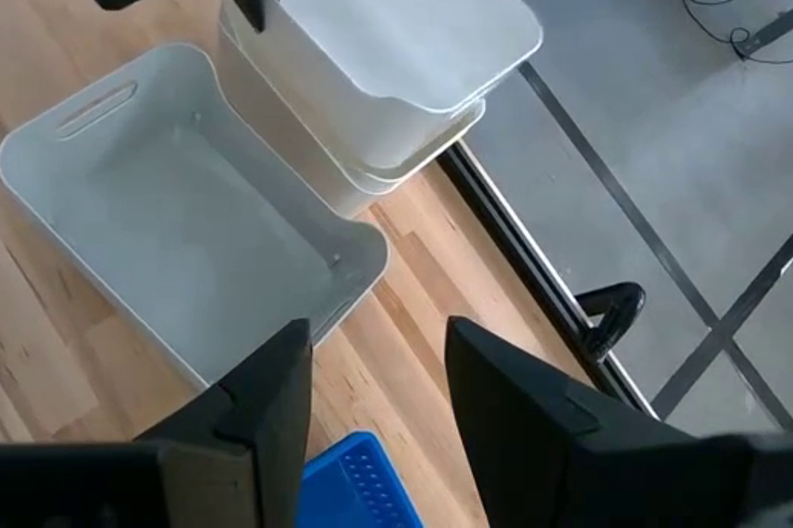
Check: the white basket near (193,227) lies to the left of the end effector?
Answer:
Yes
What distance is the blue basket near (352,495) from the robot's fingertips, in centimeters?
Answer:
My estimate: 30.5 centimeters.
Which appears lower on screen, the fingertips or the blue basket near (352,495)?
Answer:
The blue basket near (352,495) is lower in the 2D image.
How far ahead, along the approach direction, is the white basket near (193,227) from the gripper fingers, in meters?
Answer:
Approx. 0.288 meters.
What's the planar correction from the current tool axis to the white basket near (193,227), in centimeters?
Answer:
It's 12.4 centimeters to the left and 6.5 centimeters down.
